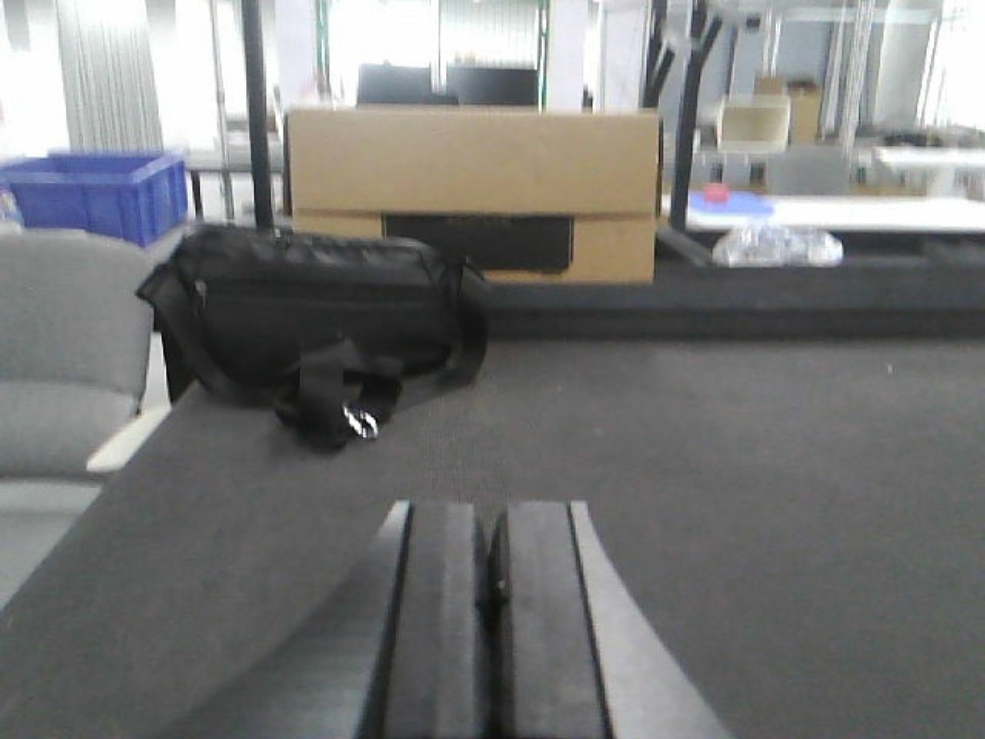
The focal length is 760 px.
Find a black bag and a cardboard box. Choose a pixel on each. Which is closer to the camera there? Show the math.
Black bag: pixel (305, 324), depth ≈ 78.1 cm
Cardboard box: pixel (559, 188), depth ≈ 92.3 cm
Depths: 78.1 < 92.3
Closer to the camera: black bag
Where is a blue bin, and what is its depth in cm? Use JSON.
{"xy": [125, 196], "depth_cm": 139.8}
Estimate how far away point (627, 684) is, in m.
0.076
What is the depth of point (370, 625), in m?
0.084
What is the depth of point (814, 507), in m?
0.580
